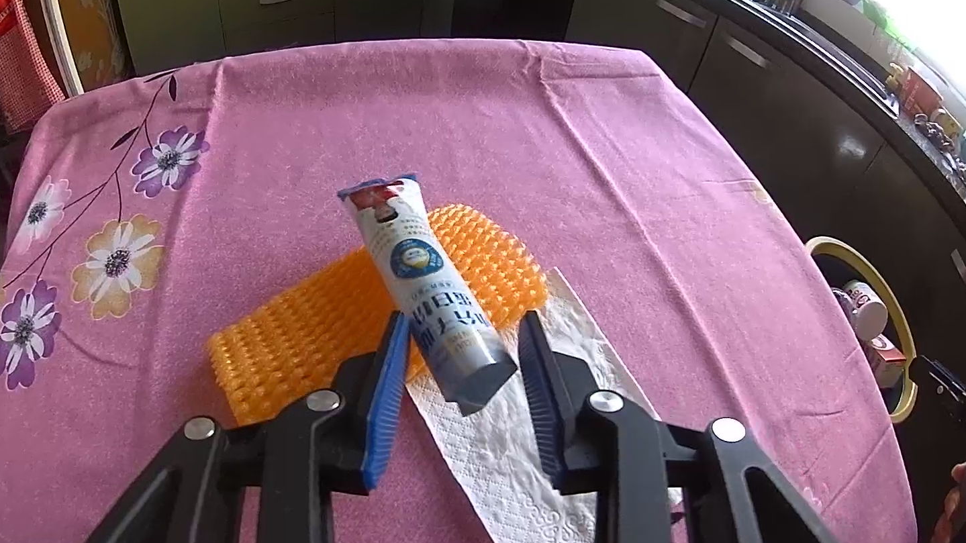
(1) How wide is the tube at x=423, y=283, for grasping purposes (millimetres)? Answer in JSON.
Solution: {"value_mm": 22}
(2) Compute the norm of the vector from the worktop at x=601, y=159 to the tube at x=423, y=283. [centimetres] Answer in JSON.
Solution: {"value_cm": 20.4}
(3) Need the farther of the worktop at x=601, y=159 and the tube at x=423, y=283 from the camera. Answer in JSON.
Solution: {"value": "worktop"}
